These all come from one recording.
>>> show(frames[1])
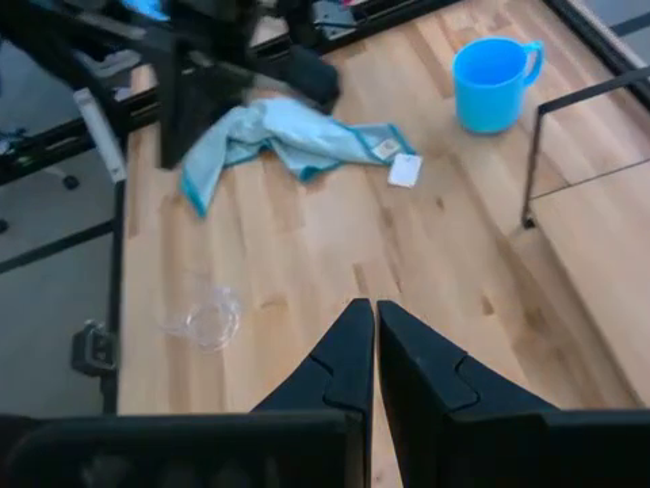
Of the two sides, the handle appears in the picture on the right.
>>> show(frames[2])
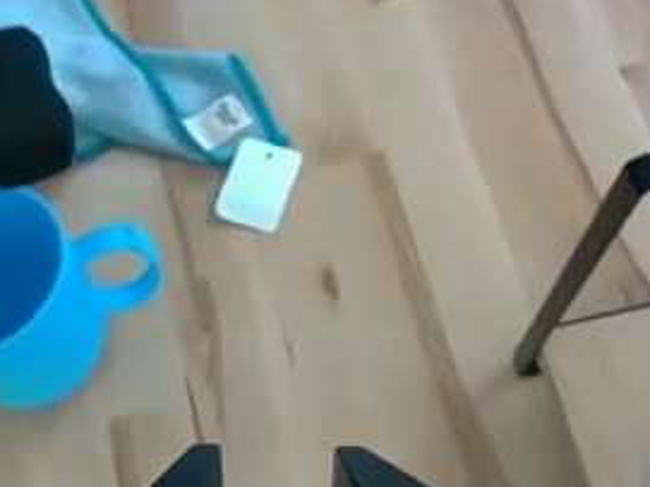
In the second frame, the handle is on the left.
